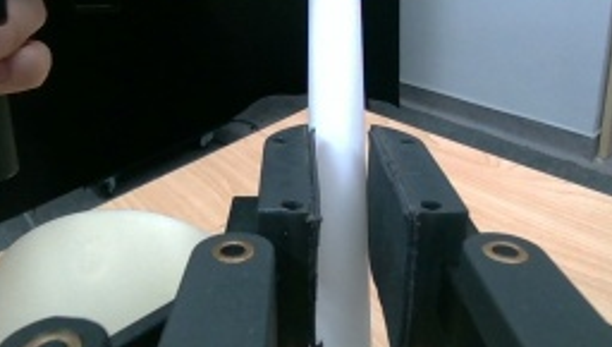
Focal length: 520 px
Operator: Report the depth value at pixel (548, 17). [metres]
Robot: 1.48 m.
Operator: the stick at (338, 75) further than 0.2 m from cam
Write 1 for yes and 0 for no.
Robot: 0
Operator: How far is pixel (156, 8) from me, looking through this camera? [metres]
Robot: 1.38 m.
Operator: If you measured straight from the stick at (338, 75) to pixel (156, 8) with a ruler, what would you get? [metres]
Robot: 1.42 m.
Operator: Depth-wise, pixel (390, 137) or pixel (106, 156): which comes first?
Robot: Pixel (390, 137).
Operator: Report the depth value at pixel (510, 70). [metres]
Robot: 1.65 m.
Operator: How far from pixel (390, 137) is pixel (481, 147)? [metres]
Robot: 1.70 m.
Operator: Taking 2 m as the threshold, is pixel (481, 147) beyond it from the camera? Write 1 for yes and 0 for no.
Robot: 0
